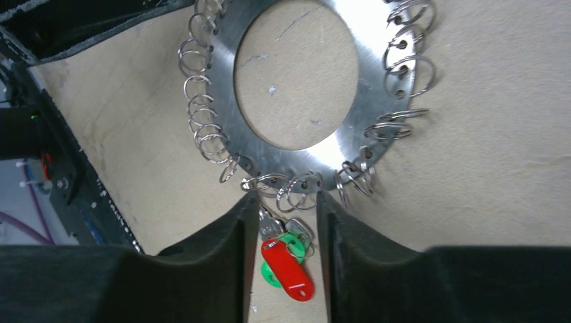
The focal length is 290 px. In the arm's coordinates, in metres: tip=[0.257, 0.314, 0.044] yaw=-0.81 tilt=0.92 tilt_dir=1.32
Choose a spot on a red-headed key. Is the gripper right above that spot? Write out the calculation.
Red-headed key: pixel (288, 270)
Spot straight below the gripper: (317, 185)
Error right in the image ≈ -0.018 m
Error up in the image ≈ -0.058 m
Image right, in the arm's axes = (cos(yaw), sin(yaw)) = (cos(-0.81), sin(-0.81)) = (0.689, -0.724)
Image up, in the arm's axes = (-sin(yaw), cos(yaw)) = (0.724, 0.689)
Move = error right × image right + error up × image up = -0.018 × (0.689, -0.724) + (-0.058) × (0.724, 0.689) = (-0.054, -0.027) m
New position = tip + move = (0.257, 0.314) + (-0.054, -0.027) = (0.203, 0.287) m
Distance to move = √((-0.054)² + (-0.027)²) = 0.060 m
Lined up (within 0.02 m)? 0.060 ≥ 0.02, so no
